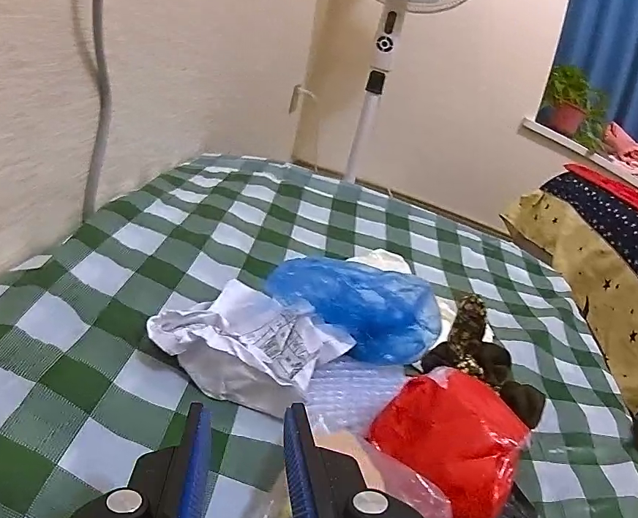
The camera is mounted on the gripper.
Input: depth of the spot at column 437, row 23
Output: 129.9cm.
Input: How far is the spot at column 437, row 23 away from the spot at column 34, row 318?
Output: 147.1cm.
Input: Say how far the spot at column 206, row 275 is from the spot at column 377, row 495.
Output: 23.8cm.
